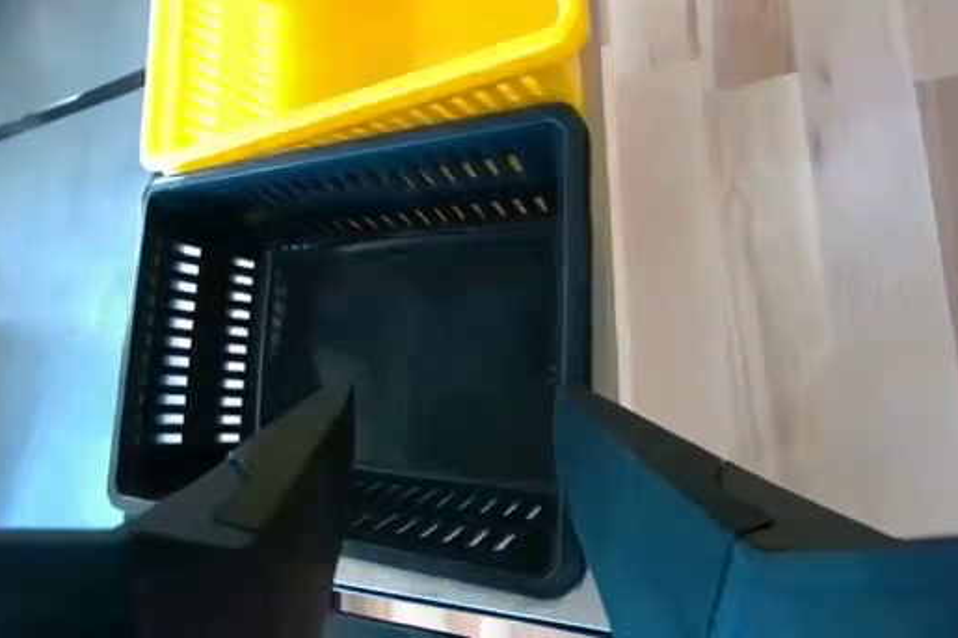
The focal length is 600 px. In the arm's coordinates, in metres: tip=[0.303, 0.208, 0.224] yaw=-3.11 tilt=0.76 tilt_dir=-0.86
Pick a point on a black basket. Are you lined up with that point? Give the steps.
Black basket: at (372, 263)
Where the gripper would land, going straight down: (669, 432)
Offset right in the image: about -0.074 m
Offset up in the image: about 0.059 m
Image right, in the arm's axes = (cos(yaw), sin(yaw)) = (cos(-3.11), sin(-3.11)) = (-1.000, -0.032)
Image up, in the arm's axes = (-sin(yaw), cos(yaw)) = (0.032, -1.000)
Move = offset right * image right + offset up * image up = -0.074 * (-1.000, -0.032) + 0.059 * (0.032, -1.000) = (0.076, -0.057) m
Goal = tip + move = (0.303, 0.208) + (0.076, -0.057) = (0.379, 0.151) m
Distance to move = sqrt(0.076^2 + (-0.057)^2) = 0.095 m
Lined up (within 0.02 m)? 0.095 >= 0.02, so no
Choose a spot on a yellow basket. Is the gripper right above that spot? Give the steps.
Yellow basket: at (306, 58)
Where the gripper would land, going straight down: (669, 432)
Offset right in the image: about -0.110 m
Offset up in the image: about 0.159 m
Image right, in the arm's axes = (cos(yaw), sin(yaw)) = (cos(-3.11), sin(-3.11)) = (-1.000, -0.032)
Image up, in the arm's axes = (-sin(yaw), cos(yaw)) = (0.032, -1.000)
Move = offset right * image right + offset up * image up = -0.110 * (-1.000, -0.032) + 0.159 * (0.032, -1.000) = (0.115, -0.155) m
Goal = tip + move = (0.303, 0.208) + (0.115, -0.155) = (0.418, 0.053) m
Distance to move = sqrt(0.115^2 + (-0.155)^2) = 0.193 m
Lined up (within 0.02 m)? 0.193 >= 0.02, so no
